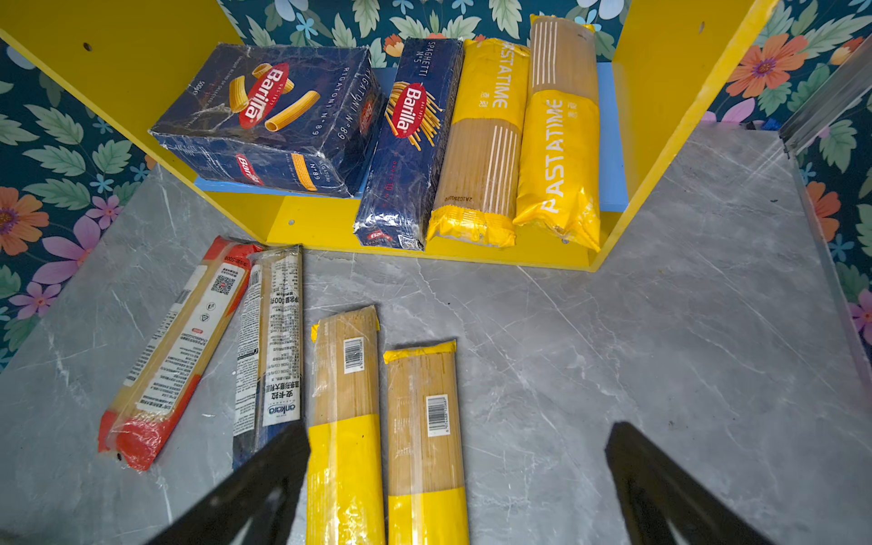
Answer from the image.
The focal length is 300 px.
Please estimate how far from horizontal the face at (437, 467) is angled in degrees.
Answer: Approximately 4°
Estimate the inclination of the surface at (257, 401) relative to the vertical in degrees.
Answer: Approximately 83°
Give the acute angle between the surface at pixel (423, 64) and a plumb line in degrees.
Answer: Approximately 81°
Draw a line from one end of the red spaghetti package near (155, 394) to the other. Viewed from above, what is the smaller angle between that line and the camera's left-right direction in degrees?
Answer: Approximately 75°
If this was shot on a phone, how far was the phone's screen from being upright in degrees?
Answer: Approximately 63°
